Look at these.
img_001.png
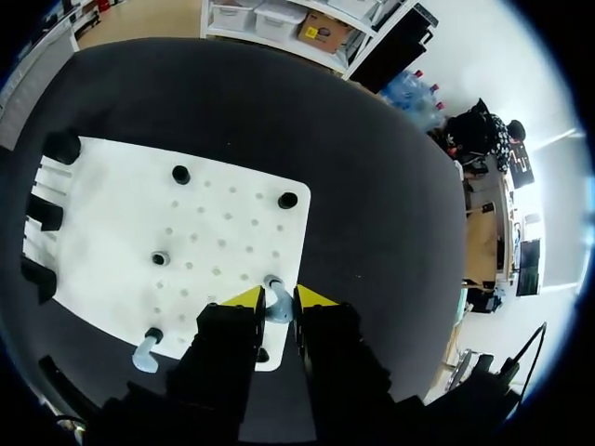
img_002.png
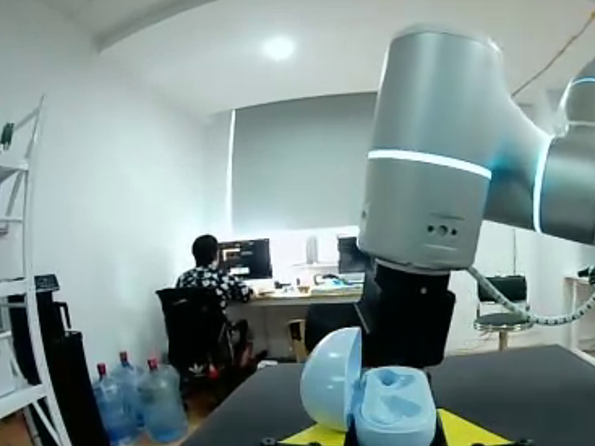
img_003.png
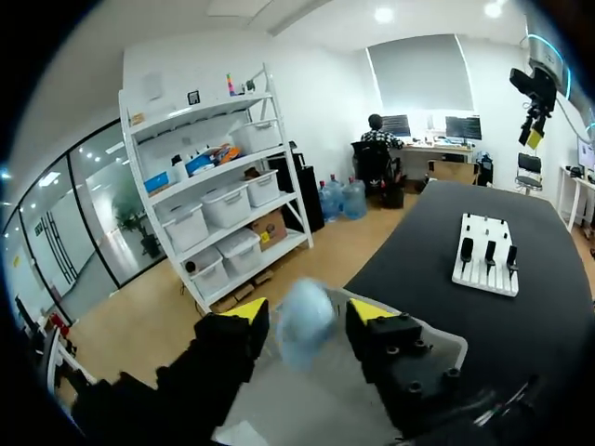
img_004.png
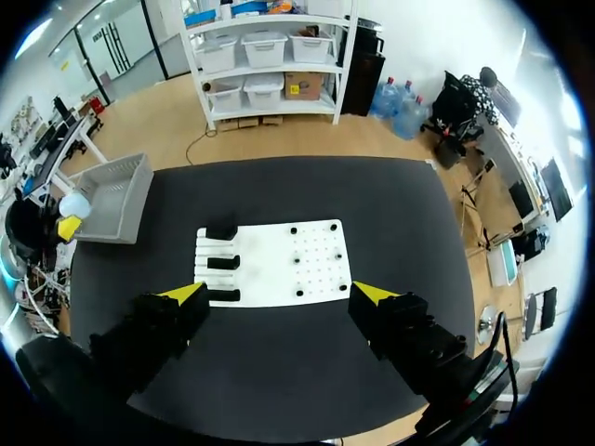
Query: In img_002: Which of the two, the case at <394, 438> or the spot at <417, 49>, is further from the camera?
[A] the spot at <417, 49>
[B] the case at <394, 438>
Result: A
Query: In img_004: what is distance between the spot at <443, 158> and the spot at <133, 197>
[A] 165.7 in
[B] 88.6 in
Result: B
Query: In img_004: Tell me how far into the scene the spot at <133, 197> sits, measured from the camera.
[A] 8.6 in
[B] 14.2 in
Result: B
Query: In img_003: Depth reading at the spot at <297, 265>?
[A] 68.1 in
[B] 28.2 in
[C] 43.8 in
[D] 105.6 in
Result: A
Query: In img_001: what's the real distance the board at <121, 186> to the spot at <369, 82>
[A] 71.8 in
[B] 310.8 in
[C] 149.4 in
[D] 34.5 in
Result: A
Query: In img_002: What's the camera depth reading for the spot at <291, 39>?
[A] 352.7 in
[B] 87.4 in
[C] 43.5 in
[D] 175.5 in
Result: B
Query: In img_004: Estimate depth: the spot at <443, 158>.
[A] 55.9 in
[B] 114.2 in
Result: A
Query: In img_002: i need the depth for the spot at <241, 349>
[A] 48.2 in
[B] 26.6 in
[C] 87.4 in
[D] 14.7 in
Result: C
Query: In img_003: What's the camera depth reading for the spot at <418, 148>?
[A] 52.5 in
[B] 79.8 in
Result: B
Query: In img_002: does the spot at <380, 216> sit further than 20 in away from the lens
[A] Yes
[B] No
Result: B
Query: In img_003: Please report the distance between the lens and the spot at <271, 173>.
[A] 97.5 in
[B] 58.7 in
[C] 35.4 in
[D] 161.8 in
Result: B
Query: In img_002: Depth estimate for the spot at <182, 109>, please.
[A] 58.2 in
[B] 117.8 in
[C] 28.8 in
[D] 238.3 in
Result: B
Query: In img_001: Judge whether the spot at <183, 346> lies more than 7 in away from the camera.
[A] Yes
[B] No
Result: B
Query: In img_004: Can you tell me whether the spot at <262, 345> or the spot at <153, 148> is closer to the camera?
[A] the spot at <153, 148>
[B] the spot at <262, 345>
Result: B
